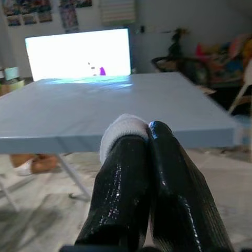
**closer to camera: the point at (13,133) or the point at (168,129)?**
The point at (168,129).

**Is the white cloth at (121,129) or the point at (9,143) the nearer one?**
The white cloth at (121,129).

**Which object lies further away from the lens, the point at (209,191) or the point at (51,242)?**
The point at (51,242).

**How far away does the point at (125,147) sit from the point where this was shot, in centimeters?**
Approximately 7 centimetres.

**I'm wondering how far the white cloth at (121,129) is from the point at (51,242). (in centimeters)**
Approximately 114 centimetres.

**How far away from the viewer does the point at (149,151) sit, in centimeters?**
Approximately 8 centimetres.

